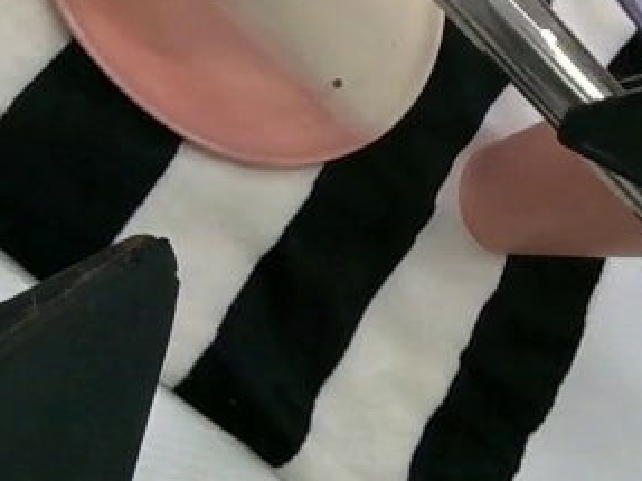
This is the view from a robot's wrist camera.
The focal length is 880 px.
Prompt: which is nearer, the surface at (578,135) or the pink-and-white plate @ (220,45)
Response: The surface at (578,135).

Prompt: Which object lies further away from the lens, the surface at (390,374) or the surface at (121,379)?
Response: The surface at (390,374).

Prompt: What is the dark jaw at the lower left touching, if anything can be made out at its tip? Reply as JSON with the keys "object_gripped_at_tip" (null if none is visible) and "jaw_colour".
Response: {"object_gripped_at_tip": null, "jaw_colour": "black"}

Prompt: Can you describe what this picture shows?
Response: A pink and white plate and a pink cup-like object rest on a black and white striped cloth, with a shiny metal object at the upper right and a dark gripper jaw at the lower left.

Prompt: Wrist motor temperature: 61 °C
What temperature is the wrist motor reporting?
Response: The wrist motor is reporting 61 °C.

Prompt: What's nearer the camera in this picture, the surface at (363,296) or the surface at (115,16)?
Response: The surface at (115,16).

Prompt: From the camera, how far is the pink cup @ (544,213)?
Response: 40.6 centimeters.

